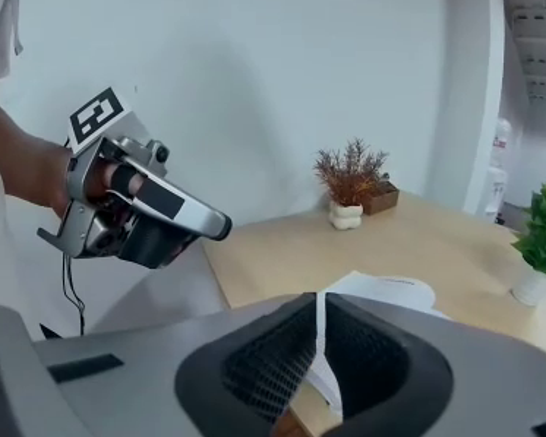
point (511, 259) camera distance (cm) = 42.4
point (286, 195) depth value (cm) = 75.0
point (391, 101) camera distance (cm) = 80.3
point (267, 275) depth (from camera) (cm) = 49.2
